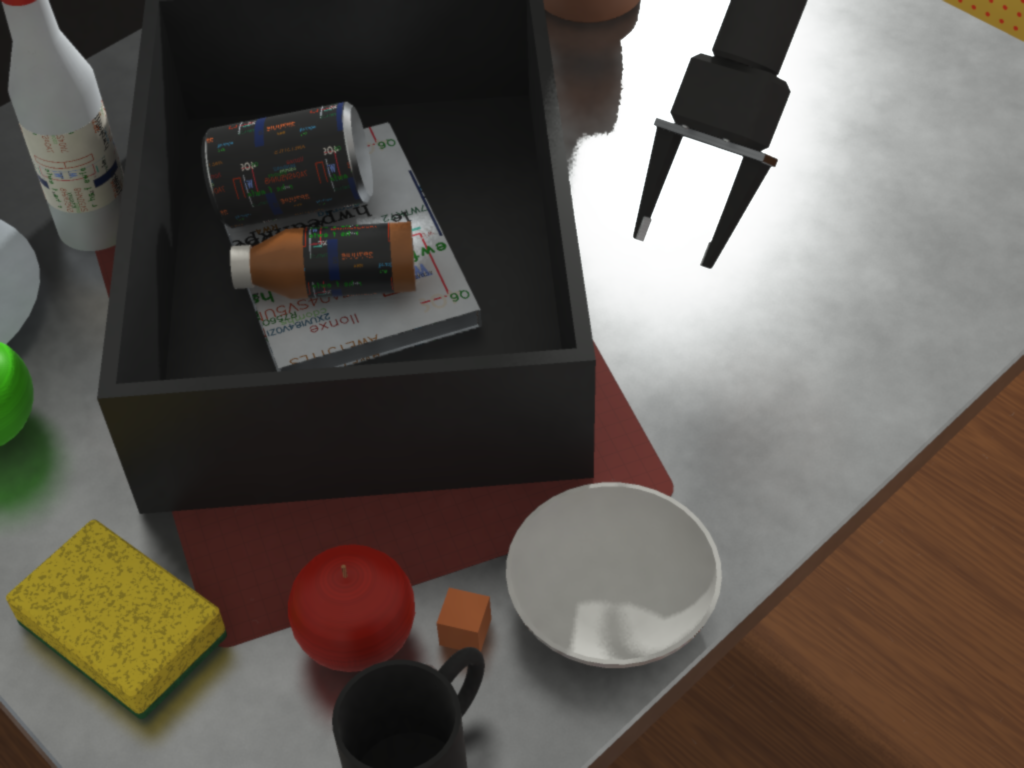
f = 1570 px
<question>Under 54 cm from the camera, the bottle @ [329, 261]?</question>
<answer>No.</answer>
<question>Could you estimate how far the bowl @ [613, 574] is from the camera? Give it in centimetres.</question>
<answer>Roughly 98.4 cm from the viewpoint.</answer>
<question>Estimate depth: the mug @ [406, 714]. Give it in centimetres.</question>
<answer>I'd say 90.1 cm.</answer>
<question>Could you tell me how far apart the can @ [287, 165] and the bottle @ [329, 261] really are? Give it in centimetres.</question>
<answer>Roughly 8.2 cm.</answer>
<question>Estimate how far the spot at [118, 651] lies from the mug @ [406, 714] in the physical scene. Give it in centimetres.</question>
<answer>It's about 17.7 cm.</answer>
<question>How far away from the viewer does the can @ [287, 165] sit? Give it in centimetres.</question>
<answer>The depth is 110.8 cm.</answer>
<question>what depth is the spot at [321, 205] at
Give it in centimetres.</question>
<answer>It's roughly 113.0 cm from the lens.</answer>
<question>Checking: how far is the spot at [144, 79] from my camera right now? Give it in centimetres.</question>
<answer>Around 112.7 cm.</answer>
